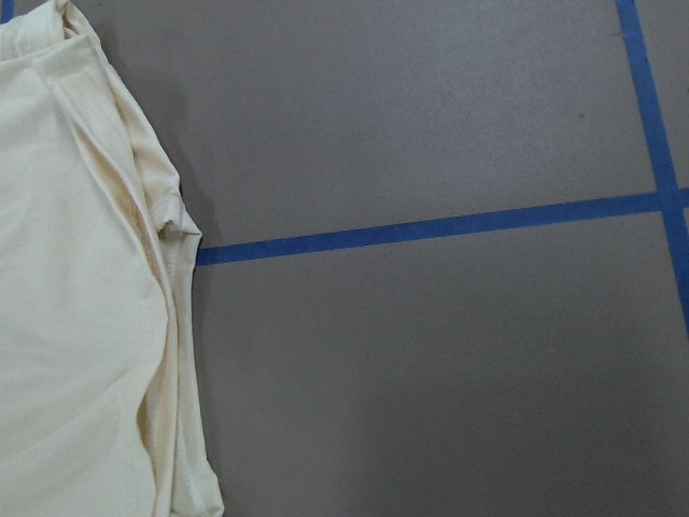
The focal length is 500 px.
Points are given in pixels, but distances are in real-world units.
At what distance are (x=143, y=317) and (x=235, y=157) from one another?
106 millimetres

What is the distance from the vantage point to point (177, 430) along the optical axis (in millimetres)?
266

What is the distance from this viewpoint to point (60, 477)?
269 millimetres

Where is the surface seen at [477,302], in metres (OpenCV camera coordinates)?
(0.067, 0.023, 0.255)

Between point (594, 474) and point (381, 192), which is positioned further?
point (381, 192)

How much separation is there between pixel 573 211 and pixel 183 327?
0.22 meters

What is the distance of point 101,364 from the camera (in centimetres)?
27.9

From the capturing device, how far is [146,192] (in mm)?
294

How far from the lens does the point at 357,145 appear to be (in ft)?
0.93

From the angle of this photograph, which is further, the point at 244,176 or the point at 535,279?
the point at 244,176

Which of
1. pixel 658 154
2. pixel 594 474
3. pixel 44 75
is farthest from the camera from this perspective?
pixel 44 75

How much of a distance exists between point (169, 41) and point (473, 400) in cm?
28.5

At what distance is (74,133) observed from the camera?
301 mm

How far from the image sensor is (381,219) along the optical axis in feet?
0.89

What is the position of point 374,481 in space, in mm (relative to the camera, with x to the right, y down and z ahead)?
(14, 112, 247)

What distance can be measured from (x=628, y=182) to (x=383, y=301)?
138 mm

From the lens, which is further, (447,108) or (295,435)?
(447,108)

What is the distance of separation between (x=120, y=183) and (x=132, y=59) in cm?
9.1

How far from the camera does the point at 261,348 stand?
0.887 feet

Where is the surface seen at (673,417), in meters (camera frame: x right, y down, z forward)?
(0.152, 0.074, 0.229)

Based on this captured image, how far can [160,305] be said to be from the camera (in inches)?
11.00

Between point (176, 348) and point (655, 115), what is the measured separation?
28.2 cm

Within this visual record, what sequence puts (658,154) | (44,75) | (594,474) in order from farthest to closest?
1. (44,75)
2. (658,154)
3. (594,474)
